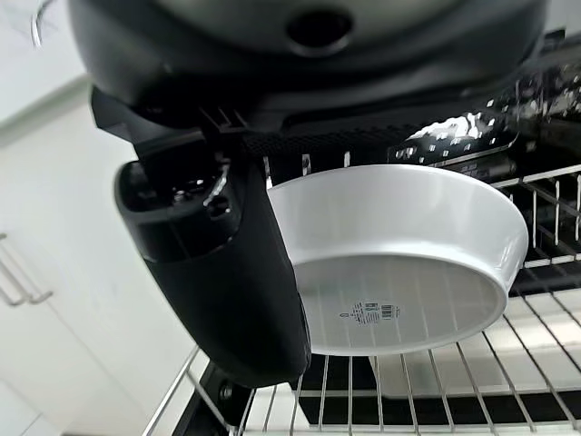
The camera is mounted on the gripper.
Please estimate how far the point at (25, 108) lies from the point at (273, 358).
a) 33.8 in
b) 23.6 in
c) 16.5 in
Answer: c
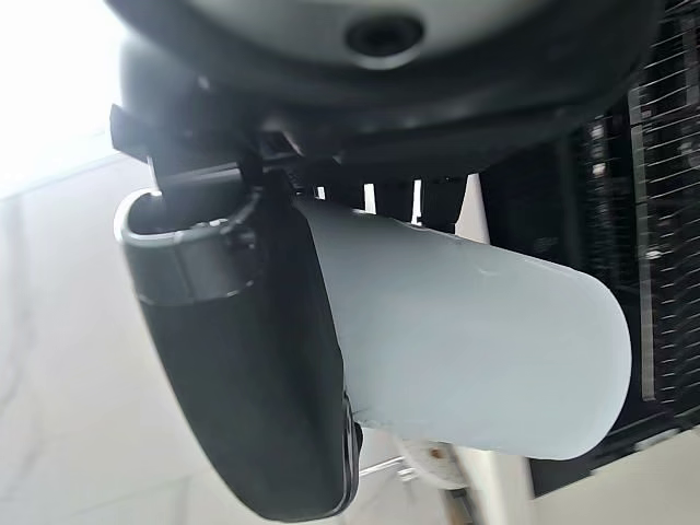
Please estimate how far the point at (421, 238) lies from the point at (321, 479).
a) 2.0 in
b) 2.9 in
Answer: b
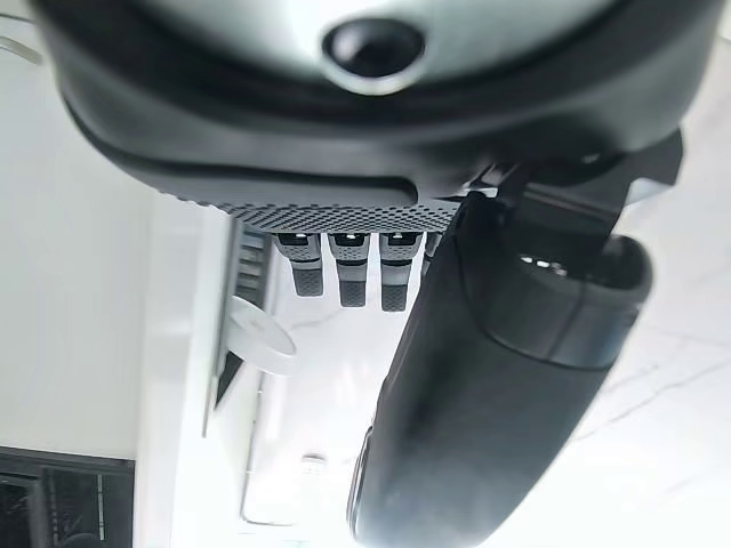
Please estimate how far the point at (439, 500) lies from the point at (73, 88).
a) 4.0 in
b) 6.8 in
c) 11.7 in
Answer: a
